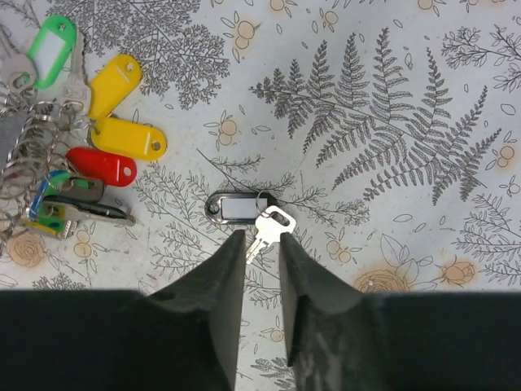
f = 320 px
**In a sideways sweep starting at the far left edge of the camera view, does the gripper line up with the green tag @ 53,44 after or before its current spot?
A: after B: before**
B

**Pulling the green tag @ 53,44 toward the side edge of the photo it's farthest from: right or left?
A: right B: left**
A

